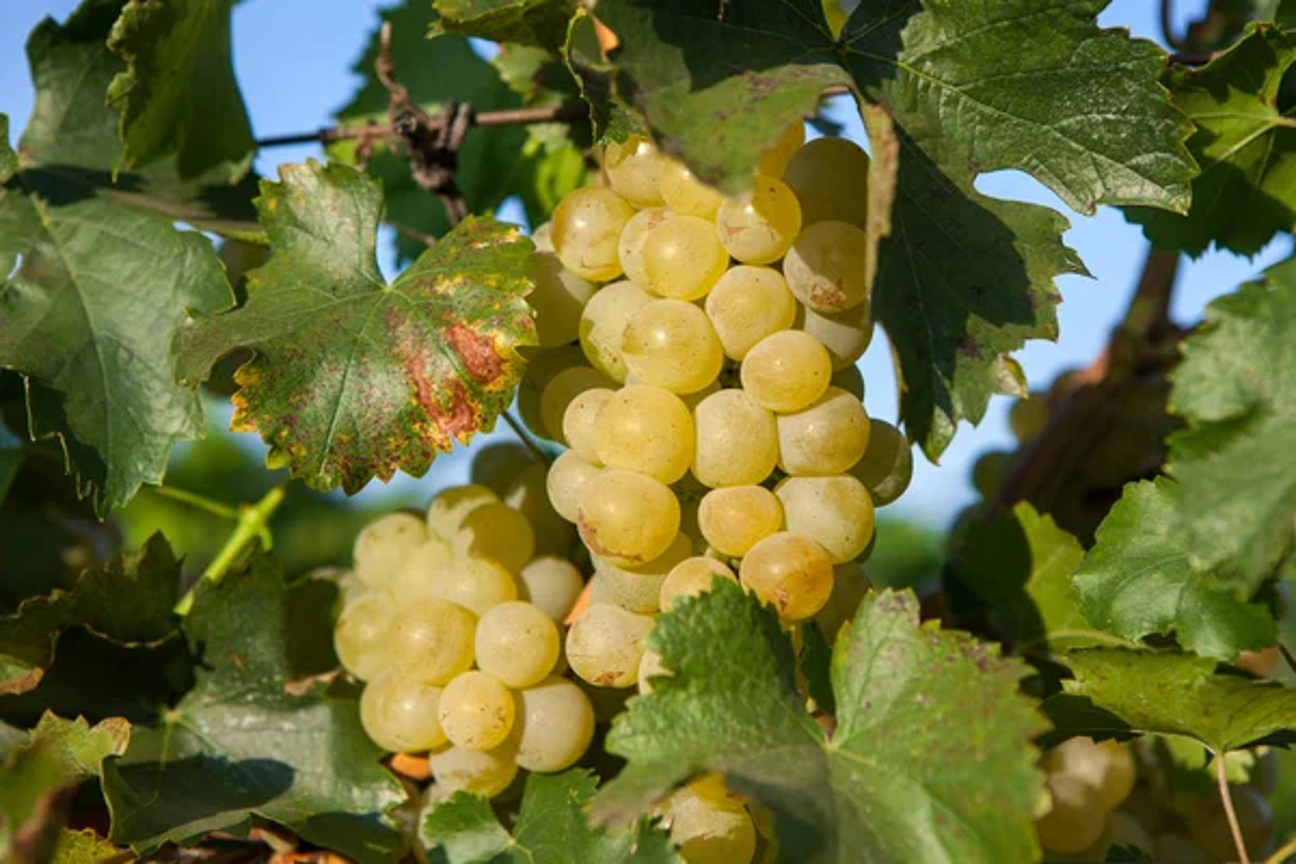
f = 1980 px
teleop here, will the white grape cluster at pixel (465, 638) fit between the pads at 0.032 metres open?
Nope
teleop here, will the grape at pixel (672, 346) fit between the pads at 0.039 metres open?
Yep
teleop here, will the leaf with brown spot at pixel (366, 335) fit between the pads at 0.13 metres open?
Yep
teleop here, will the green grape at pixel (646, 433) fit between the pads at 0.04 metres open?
Yep
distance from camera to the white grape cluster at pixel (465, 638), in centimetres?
~37 centimetres
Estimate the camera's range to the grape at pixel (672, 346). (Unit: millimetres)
~343 millimetres
